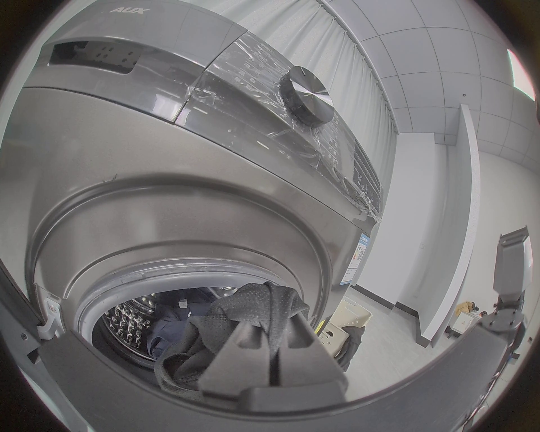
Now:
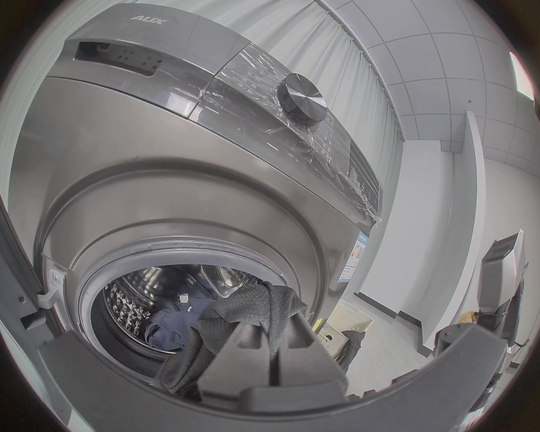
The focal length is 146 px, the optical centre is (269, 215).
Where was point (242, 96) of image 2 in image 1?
[239, 94]
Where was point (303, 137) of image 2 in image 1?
[309, 140]
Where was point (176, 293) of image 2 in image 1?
[175, 299]
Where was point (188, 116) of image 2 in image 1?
[174, 121]
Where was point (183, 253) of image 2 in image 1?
[181, 278]
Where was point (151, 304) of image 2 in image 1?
[150, 311]
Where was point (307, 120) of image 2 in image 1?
[313, 121]
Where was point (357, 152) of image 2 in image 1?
[361, 152]
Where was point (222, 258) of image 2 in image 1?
[224, 278]
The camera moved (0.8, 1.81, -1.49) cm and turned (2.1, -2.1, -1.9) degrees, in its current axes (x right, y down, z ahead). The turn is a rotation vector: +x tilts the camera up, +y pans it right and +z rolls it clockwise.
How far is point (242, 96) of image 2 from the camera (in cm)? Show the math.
Same point in image 1: (239, 94)
Lens distortion: too large to triangulate
Depth ≈ 9.9 cm
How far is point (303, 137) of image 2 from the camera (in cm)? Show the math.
Same point in image 1: (309, 140)
Lens distortion: too large to triangulate
Depth ≈ 13.5 cm
